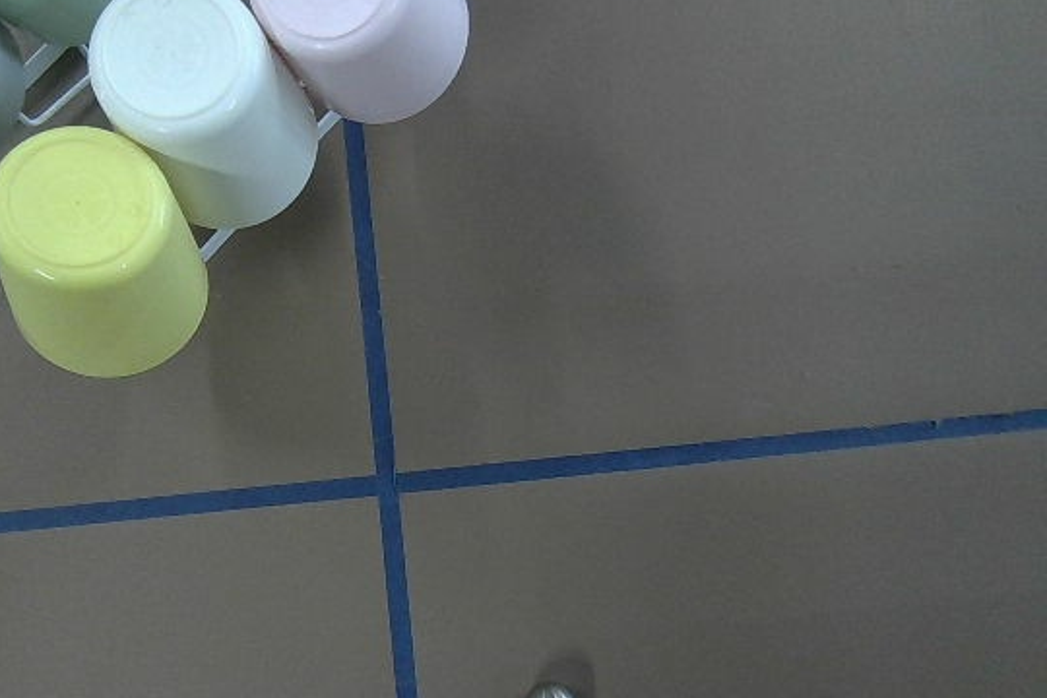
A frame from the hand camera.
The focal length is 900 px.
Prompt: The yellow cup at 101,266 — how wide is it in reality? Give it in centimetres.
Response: Around 6.3 centimetres.

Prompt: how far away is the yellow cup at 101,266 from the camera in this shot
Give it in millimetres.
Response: Around 287 millimetres.

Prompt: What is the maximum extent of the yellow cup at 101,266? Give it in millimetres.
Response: Around 94 millimetres.

